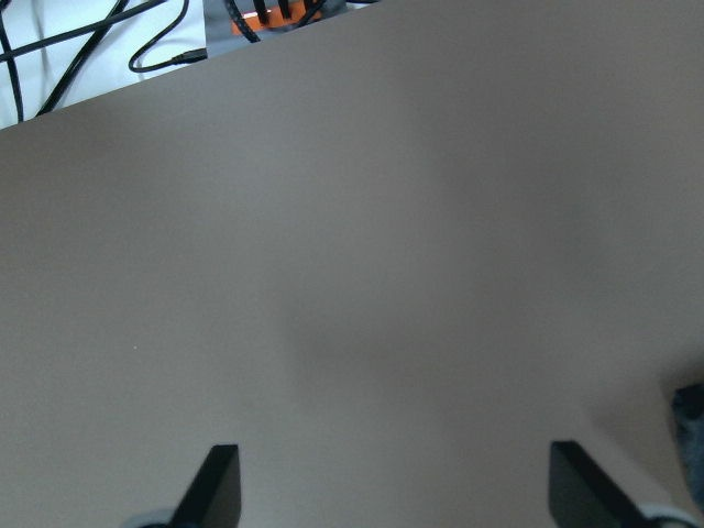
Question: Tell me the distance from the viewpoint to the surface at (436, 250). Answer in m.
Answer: 0.26 meters

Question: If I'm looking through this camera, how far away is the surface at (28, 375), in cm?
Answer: 25 centimeters

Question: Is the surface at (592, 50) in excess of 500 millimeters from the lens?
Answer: no

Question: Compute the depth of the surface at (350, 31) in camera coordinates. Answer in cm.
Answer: 30 centimeters

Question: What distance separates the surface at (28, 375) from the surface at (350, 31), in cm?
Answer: 25 centimeters

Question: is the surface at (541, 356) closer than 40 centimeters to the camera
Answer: yes

